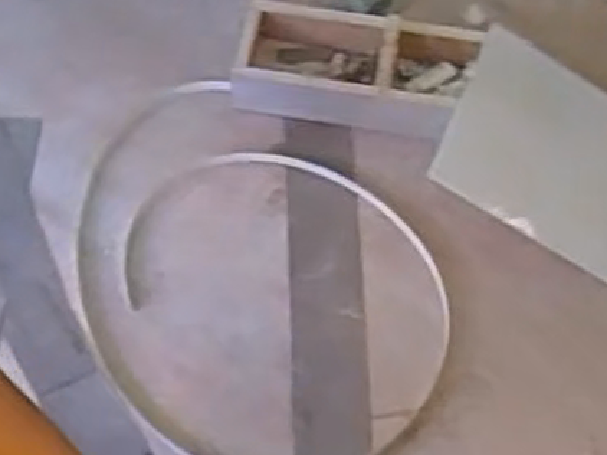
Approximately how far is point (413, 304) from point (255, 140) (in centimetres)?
34.0

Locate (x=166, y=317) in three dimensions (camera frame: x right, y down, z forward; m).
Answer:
(-0.189, 0.123, 1.493)

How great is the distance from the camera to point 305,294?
1532 mm

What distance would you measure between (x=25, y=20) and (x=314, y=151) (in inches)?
21.41

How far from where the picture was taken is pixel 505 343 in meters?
1.48

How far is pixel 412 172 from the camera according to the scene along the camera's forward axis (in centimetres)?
155.0

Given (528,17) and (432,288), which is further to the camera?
(528,17)

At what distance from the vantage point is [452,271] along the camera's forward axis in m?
1.51

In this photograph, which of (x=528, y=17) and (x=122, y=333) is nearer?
(x=122, y=333)

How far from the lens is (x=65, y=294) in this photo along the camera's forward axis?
1530mm

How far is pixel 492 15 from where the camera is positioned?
175.7cm

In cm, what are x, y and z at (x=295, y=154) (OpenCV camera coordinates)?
(-1.1, -10.6, 158.2)

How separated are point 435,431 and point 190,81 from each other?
2.056 ft

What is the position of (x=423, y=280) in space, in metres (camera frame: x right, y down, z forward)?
(0.167, 0.073, 1.507)

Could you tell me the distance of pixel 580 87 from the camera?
5.096 ft

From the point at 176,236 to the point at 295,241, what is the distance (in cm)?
17.2

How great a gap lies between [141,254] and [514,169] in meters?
0.54

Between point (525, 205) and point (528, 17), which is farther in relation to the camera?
point (528, 17)

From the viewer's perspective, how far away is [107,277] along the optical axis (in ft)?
5.00

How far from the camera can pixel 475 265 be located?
150.8 cm

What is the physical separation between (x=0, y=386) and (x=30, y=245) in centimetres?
118.9
